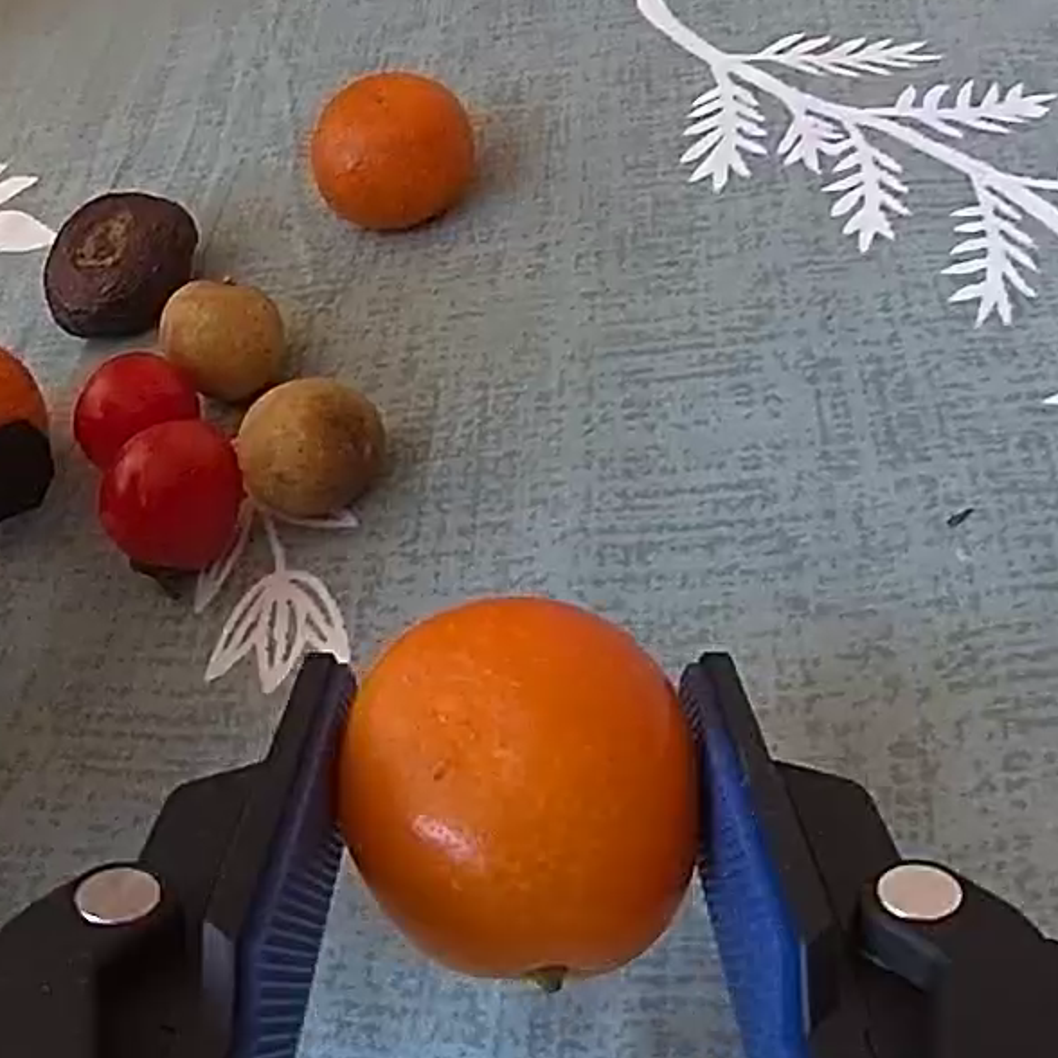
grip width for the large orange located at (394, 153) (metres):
0.040
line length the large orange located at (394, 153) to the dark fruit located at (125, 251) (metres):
0.071
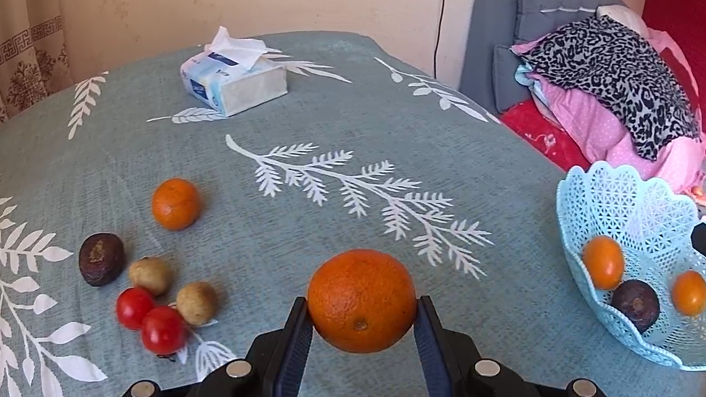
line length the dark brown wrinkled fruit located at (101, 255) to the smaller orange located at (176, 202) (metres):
0.071
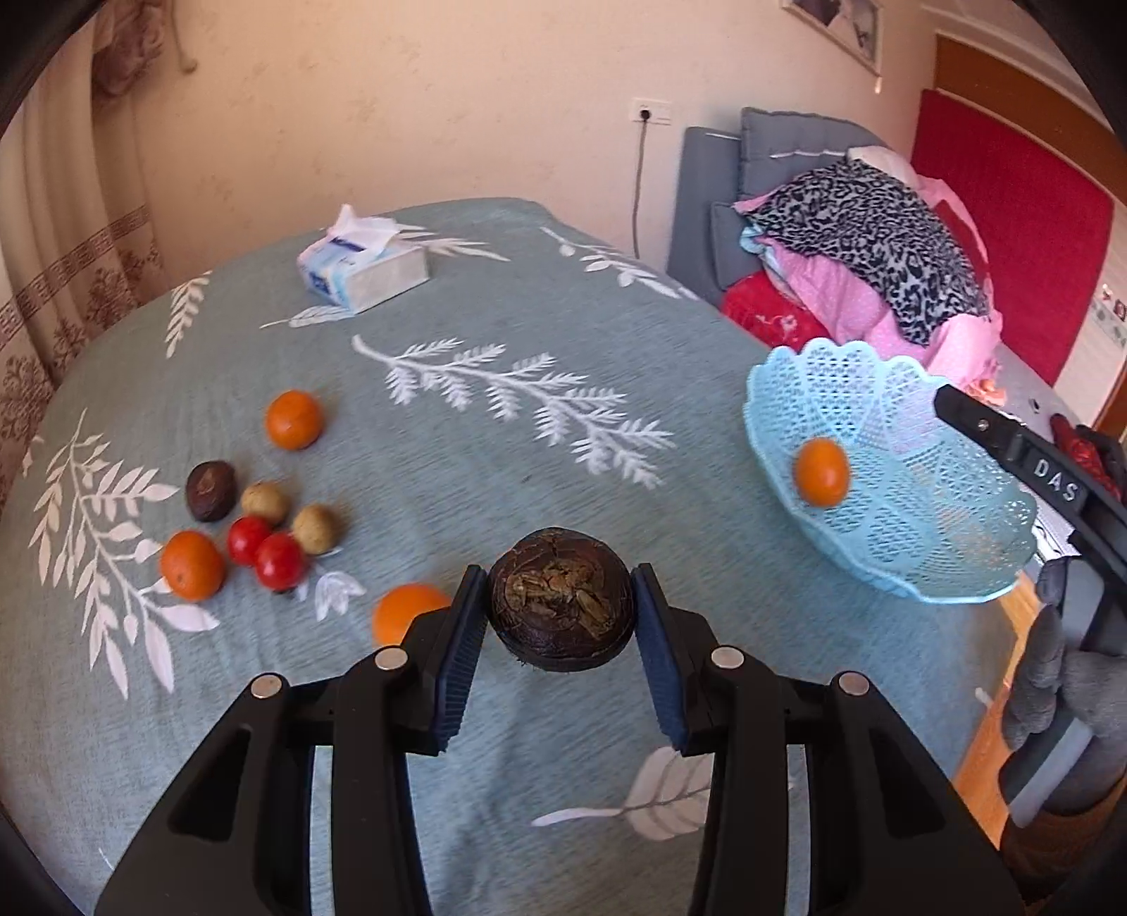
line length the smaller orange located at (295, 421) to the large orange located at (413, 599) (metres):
0.152
